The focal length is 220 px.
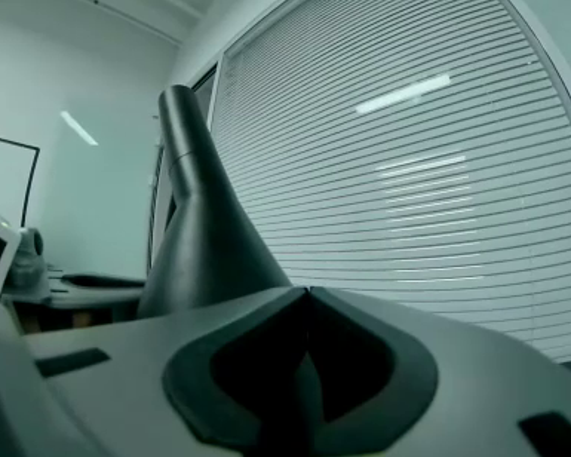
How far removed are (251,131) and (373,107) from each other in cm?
49.9

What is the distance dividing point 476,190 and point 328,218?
35.1 centimetres

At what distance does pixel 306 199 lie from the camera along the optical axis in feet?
2.059

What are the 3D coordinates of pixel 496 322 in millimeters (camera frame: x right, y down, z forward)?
(378, 198, 309)

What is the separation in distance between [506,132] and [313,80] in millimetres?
572

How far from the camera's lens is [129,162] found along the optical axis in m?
1.544

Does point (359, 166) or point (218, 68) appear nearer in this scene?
point (359, 166)

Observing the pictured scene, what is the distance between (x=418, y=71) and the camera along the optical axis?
15.55 inches

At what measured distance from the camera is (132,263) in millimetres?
1533

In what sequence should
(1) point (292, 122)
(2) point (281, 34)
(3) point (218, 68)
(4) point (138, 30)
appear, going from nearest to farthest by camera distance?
(1) point (292, 122)
(2) point (281, 34)
(3) point (218, 68)
(4) point (138, 30)

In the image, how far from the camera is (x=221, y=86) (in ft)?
3.373

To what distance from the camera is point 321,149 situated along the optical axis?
595mm

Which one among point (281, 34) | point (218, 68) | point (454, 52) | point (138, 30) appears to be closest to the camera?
point (454, 52)

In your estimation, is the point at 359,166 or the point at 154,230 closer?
the point at 359,166

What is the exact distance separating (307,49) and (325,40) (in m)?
0.079

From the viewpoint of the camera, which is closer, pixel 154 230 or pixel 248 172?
pixel 248 172

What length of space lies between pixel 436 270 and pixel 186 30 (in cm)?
281.2

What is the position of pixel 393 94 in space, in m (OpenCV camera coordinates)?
(0.264, -0.325, 0.444)

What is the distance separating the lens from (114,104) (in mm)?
1451

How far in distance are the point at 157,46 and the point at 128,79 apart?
523 mm

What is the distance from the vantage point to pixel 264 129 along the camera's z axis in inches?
30.19

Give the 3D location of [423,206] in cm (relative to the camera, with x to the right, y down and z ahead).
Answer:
(28.6, -3.6, 41.3)

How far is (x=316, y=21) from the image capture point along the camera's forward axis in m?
0.621
